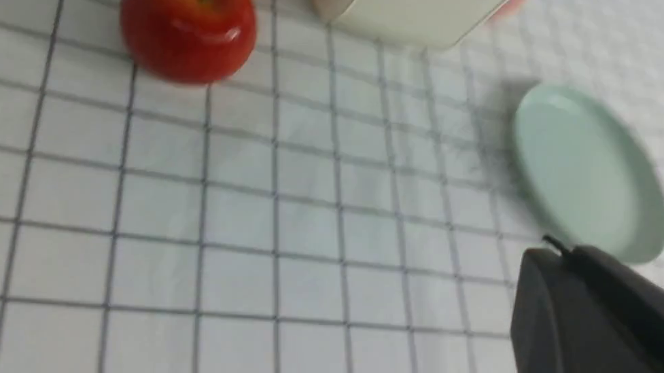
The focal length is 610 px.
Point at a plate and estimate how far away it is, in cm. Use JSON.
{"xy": [586, 167], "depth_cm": 55.0}
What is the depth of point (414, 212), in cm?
43.1
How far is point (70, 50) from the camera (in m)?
0.352
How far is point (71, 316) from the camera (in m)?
0.296
